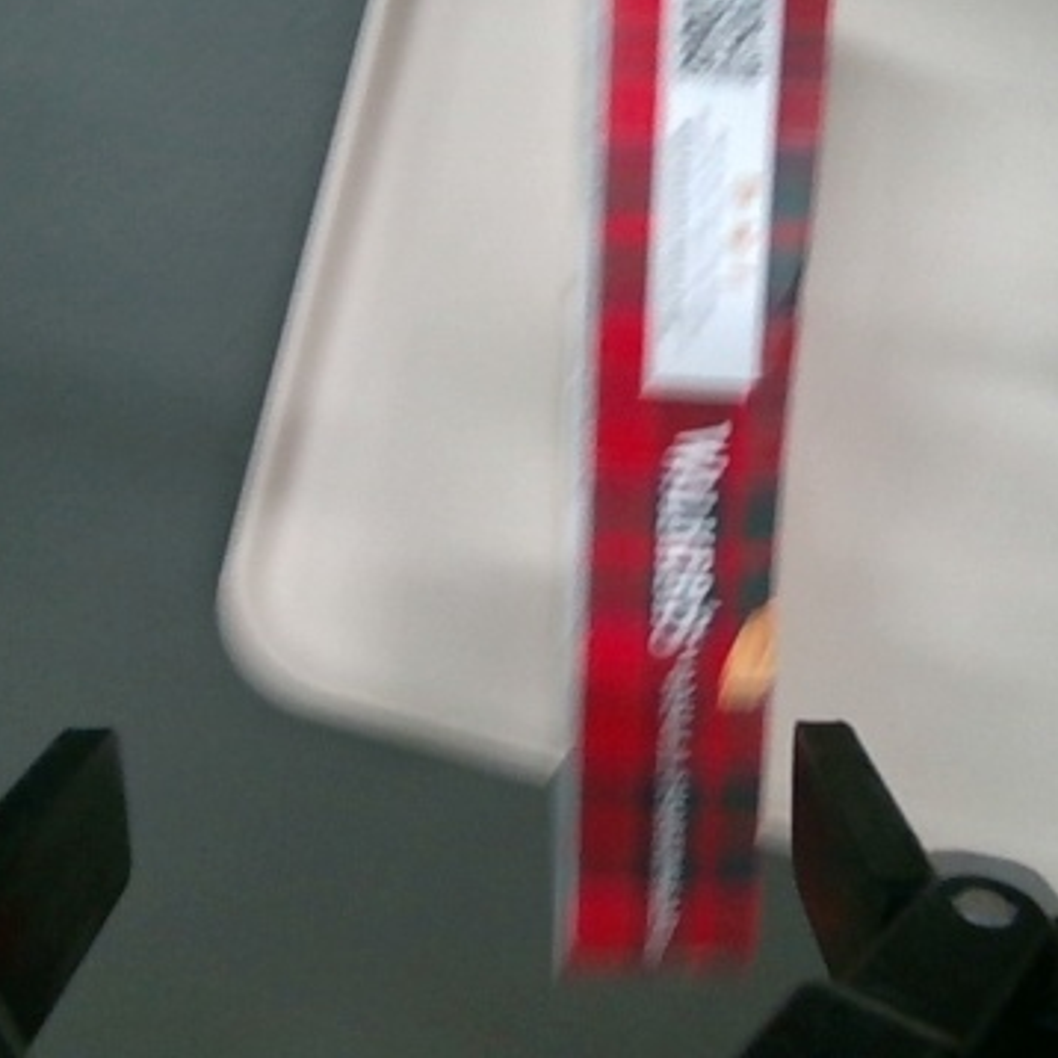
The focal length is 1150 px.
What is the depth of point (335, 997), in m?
0.364
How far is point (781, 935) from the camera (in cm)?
35.6
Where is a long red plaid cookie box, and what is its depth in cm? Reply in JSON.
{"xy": [713, 39], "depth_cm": 20.6}
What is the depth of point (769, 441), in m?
0.220
